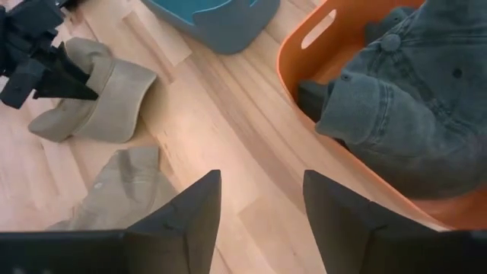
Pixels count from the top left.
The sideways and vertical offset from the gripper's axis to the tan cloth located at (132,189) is 0.159 m to the left and 0.126 m down.
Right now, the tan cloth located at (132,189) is 0.279 m from the gripper tips.
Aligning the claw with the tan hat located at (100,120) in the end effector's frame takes 0.239 m to the left and 0.056 m down.
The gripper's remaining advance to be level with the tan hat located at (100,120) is 0.285 m.
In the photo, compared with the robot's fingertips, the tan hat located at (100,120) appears higher.
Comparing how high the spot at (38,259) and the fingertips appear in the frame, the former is lower.
